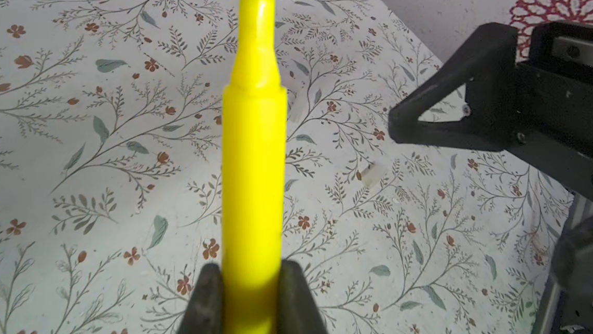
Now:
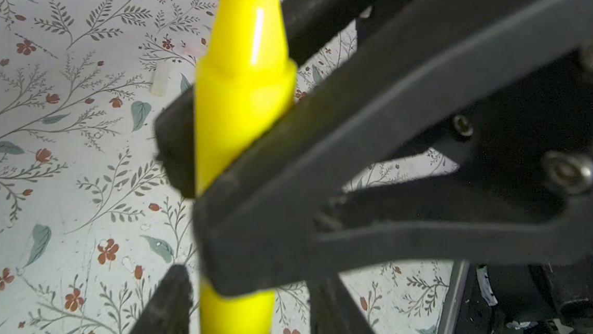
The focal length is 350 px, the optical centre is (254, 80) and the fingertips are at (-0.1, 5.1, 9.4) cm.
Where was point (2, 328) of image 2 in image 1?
[131, 296]
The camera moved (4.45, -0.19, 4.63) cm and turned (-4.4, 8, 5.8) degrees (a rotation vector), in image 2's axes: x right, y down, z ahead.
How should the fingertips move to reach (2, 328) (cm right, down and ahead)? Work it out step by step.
Same point in image 1: (131, 296)
Lens distortion: small
Corrected for the turn = (131, 296) rotated by (4.4, -8, -5.8) degrees = (102, 285)
Disparity in x = 102 - 2 = 100 px
Pixels from centre = 102 - 254 = -152 px
Depth = (focal length * move right - pixels from centre * move ahead) / disparity = (350 * 4.45 - (-152) * 4.63) / 100 = (1557.5 - (-703.76)) / 100 = 2261.26 / 100 = 22.6 cm
Right of the camera ~ -16.2 cm
Down from the camera ~ 15.0 cm
Offset = (right, down, depth) - fingertips = (-16.2, 15.0, 22.6) - (-0.1, 5.1, 9.4) = (-16.1, 9.9, 13.2) cm
Between the fingers? no
